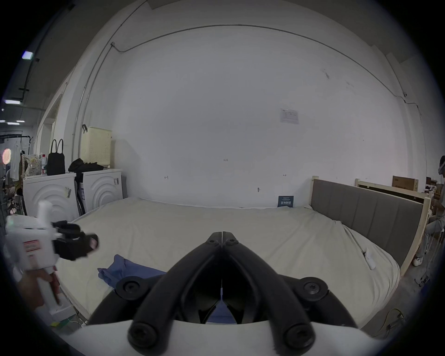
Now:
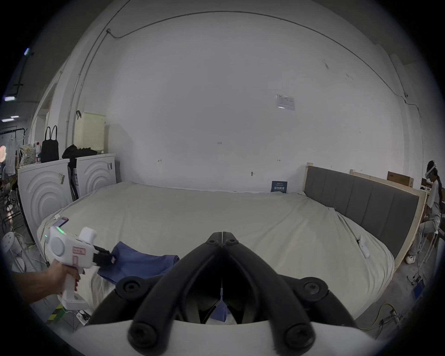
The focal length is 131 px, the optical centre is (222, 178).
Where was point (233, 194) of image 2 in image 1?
[240, 210]
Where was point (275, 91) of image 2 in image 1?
[278, 105]
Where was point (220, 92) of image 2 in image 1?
[224, 108]
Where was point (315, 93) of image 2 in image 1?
[318, 105]
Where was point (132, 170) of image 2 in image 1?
[138, 186]
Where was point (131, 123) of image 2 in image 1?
[138, 139]
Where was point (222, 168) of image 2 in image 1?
[229, 185]
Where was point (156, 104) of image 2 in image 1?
[162, 121]
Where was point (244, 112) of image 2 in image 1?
[249, 128]
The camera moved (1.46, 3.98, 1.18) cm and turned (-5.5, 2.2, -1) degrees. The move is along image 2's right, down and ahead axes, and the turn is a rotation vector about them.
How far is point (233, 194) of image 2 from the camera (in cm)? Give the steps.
Same point in image 1: (240, 210)
Lens distortion: small
Without the rotation = (240, 210) rotated by (5.5, -2.2, 1) degrees = (234, 197)
Shift in y = 197 − 194 = 3 px, too small to triangulate
Depth by eye ≈ 118.1 cm
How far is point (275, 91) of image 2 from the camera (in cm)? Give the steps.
Same point in image 1: (278, 105)
Lens distortion: too large to triangulate
Depth by eye ≈ 113.7 cm
